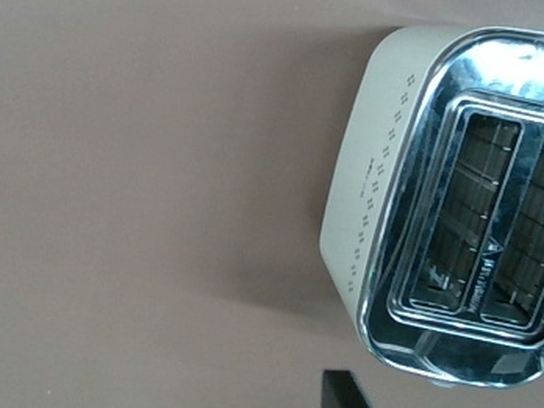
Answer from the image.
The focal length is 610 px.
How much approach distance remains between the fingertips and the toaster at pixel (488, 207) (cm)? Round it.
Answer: The remaining forward travel before the fingers are even with the toaster at pixel (488, 207) is 24 cm.
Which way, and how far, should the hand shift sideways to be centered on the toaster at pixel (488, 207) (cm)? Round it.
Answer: In the left-right direction, the toaster at pixel (488, 207) is displaced from the claw by 22 cm to the right.
